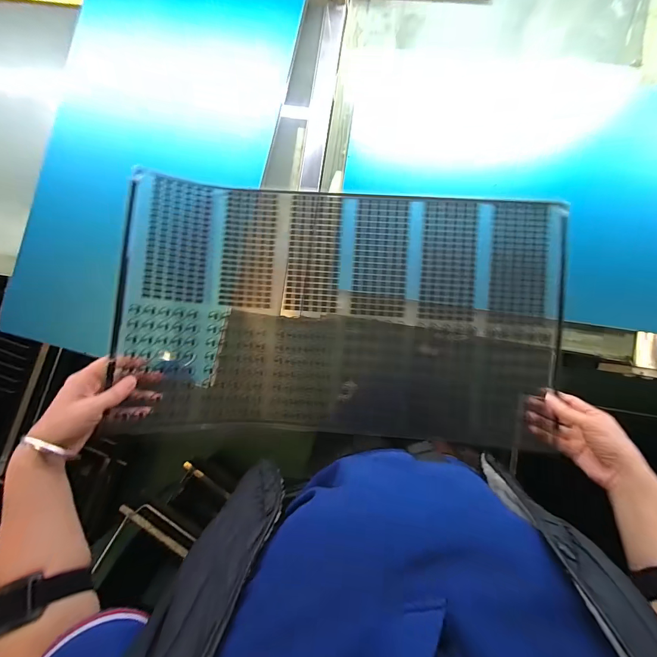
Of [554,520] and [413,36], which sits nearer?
[554,520]

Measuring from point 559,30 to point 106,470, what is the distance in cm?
157.3

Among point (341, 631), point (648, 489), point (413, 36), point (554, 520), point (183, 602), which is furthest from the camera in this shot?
point (413, 36)

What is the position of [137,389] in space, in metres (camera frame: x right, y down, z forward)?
(-0.249, 0.077, 0.445)

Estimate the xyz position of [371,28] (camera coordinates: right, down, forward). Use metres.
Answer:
(0.066, -0.466, 0.488)

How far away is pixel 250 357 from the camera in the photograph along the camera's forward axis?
1.639ft

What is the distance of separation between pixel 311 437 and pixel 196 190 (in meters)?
0.640

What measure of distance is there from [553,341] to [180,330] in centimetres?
53.0

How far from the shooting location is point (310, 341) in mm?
499

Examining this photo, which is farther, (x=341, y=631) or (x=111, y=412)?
(x=111, y=412)

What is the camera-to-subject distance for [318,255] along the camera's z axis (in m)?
0.490

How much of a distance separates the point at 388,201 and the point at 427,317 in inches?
7.10

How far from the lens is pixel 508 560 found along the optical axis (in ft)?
0.659

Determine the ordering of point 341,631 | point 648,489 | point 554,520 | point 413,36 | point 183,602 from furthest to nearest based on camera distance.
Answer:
1. point 413,36
2. point 648,489
3. point 554,520
4. point 183,602
5. point 341,631

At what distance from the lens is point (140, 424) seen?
0.448 m

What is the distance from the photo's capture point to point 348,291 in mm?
487

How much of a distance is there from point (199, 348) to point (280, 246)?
0.190 metres

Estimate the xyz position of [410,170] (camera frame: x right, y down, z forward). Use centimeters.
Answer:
(15.1, -29.4, 59.1)

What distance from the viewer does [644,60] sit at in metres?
0.464

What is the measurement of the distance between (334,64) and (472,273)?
385mm

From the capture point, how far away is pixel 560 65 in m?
0.501

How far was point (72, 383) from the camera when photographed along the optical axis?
396 mm

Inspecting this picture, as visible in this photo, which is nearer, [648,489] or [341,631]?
[341,631]
